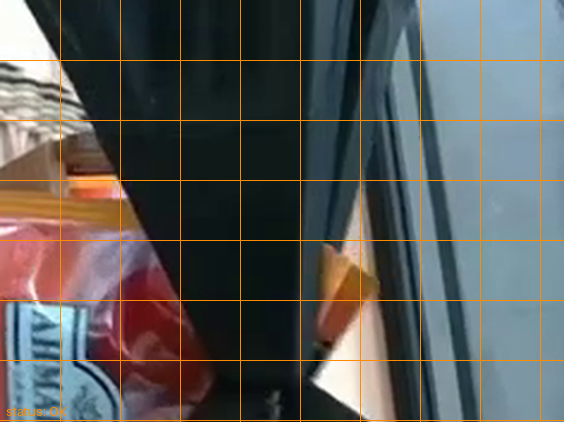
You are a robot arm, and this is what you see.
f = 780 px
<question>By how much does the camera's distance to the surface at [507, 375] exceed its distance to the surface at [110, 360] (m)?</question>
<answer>By about 2.080 metres.</answer>
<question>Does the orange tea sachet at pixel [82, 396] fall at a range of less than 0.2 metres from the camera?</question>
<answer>Yes.</answer>
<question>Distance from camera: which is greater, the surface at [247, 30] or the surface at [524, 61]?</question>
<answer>The farther one is the surface at [524, 61].</answer>
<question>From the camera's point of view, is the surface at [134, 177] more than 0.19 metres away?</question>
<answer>No.</answer>
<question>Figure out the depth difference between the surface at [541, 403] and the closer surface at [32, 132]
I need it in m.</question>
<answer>1.922 metres more distance.</answer>
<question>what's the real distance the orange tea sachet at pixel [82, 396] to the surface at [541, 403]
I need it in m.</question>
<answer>I get 2.355 metres.</answer>
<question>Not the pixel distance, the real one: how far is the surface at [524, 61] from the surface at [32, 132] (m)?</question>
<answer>It comes to 2.446 metres.</answer>
